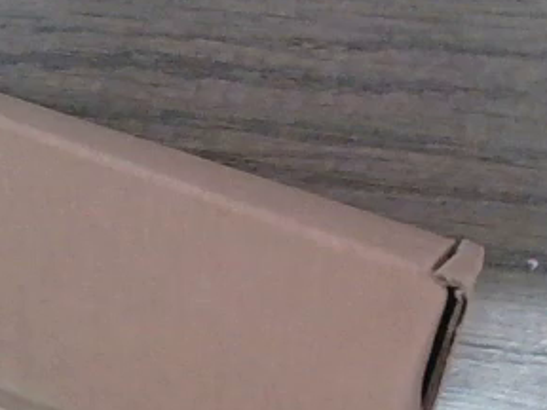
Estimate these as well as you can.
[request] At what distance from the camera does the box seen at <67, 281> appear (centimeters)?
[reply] I'd say 11.2 cm.
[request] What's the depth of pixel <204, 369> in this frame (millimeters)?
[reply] About 102 mm from the camera.
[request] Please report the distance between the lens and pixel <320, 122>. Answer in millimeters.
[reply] It's roughly 187 mm from the lens.
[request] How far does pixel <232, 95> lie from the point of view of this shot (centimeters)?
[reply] It's about 19.4 cm away.
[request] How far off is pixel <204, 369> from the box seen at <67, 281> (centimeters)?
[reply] Approximately 2.5 cm.
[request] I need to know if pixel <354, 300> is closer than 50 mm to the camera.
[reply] Nope
